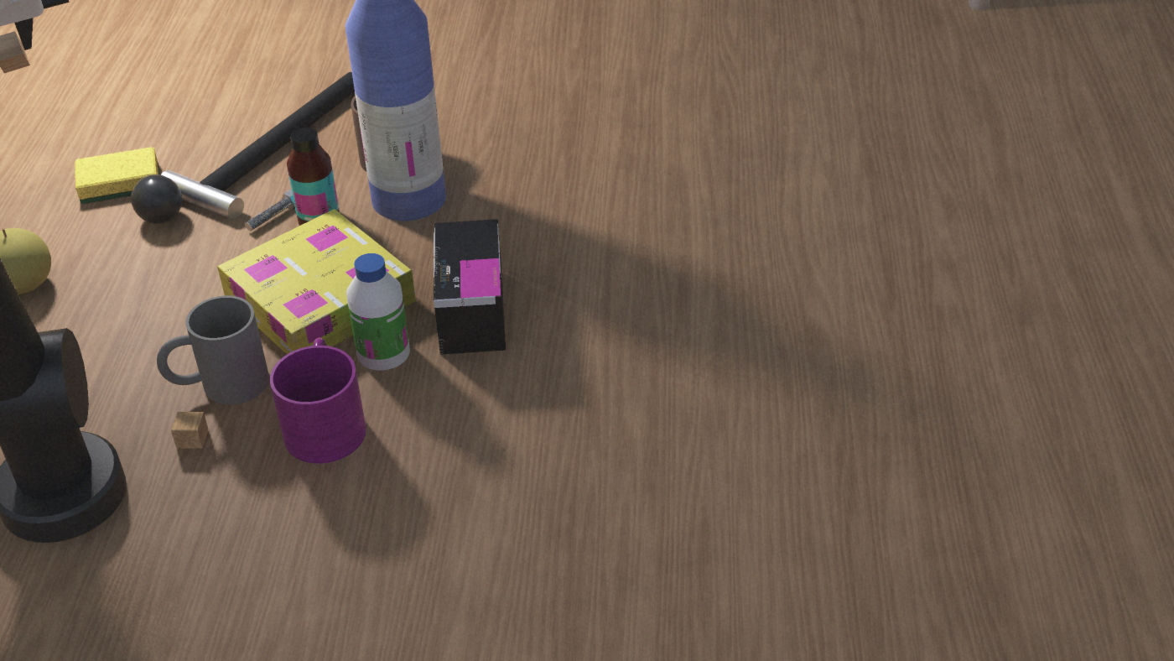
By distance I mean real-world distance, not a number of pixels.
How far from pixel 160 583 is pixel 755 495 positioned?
0.543 m

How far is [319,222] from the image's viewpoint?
154.8cm

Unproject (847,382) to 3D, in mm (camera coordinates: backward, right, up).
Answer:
(-1407, 262, -53)

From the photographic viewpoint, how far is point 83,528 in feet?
4.164

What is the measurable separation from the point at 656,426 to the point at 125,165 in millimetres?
749

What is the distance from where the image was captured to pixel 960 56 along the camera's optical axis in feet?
6.126

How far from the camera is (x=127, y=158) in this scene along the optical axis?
1.682 meters

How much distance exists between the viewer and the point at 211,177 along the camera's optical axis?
164.9 centimetres

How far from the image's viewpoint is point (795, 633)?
118.2 cm

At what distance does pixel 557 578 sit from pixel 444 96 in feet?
2.632

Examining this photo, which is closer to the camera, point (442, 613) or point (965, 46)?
point (442, 613)

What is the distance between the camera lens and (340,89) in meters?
1.794

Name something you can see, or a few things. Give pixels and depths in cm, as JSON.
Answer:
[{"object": "bottle", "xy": [310, 176], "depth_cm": 155.7}, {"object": "box", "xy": [468, 287], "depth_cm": 141.3}]

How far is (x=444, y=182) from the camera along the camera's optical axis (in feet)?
5.369

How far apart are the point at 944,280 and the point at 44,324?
38.33 inches

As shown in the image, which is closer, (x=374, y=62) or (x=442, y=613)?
(x=442, y=613)

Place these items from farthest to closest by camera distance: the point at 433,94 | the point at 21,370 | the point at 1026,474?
the point at 433,94 > the point at 1026,474 > the point at 21,370

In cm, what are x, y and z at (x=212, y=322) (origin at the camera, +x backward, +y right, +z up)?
(-140.3, -37.6, 0.8)
